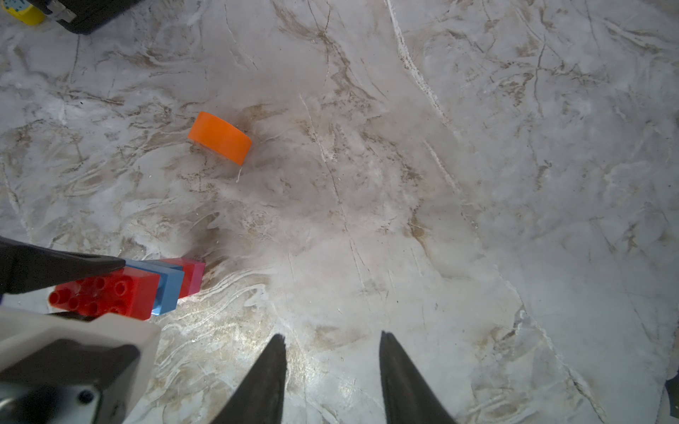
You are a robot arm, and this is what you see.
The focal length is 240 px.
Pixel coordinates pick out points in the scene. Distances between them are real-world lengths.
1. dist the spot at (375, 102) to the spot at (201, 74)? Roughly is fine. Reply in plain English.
Measured point to point, the spot at (375, 102) and the spot at (201, 74) are 22 centimetres apart.
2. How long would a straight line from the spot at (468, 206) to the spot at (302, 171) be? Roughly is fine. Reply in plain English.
The distance of the spot at (468, 206) from the spot at (302, 171) is about 19 centimetres.
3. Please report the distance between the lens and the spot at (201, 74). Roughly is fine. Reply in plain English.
The spot at (201, 74) is at a depth of 30 centimetres.
